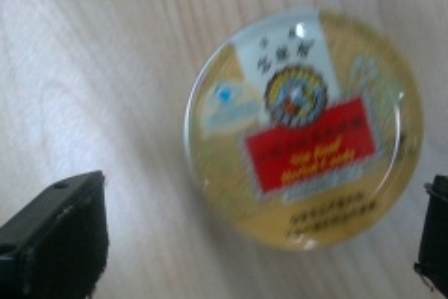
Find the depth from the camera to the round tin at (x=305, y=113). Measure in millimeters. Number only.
116

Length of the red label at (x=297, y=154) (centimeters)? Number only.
3.6

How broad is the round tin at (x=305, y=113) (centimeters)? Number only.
7.0

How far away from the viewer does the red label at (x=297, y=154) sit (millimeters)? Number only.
119

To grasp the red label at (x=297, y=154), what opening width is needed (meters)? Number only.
0.014

